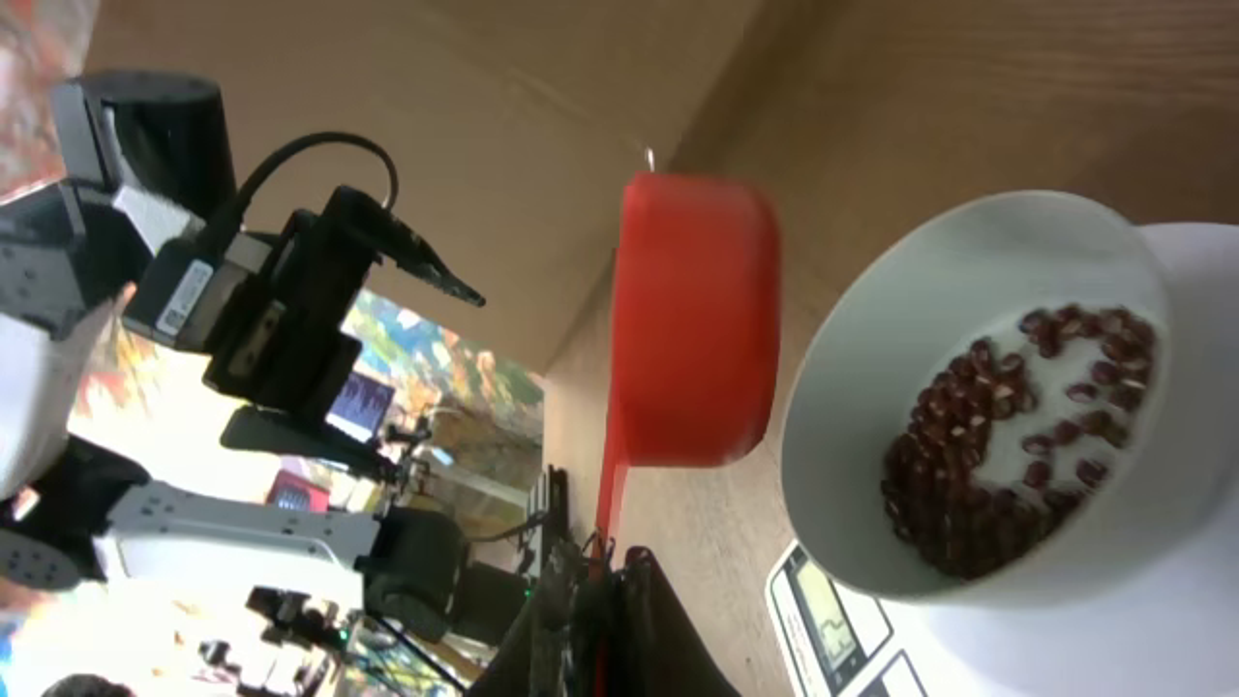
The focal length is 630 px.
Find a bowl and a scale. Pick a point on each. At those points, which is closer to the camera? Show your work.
Bowl: pixel (1030, 250), depth ≈ 18.6 cm
Scale: pixel (1133, 641), depth ≈ 14.7 cm
Comparison: 14.7 < 18.6
Answer: scale
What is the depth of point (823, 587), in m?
0.27
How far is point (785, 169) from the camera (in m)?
0.55
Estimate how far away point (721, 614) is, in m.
0.35
